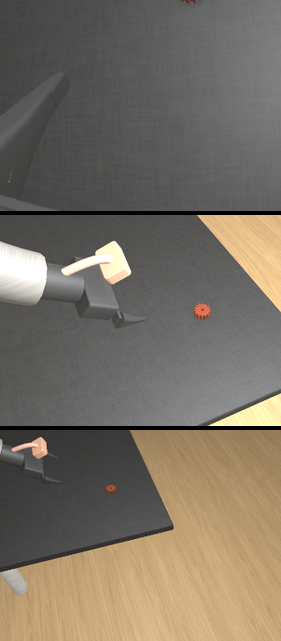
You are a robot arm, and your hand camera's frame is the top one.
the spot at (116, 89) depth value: 29 centimeters
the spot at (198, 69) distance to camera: 26 centimeters
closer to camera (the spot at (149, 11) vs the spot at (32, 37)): The spot at (149, 11)
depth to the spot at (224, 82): 25 centimeters
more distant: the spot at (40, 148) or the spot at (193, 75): The spot at (40, 148)
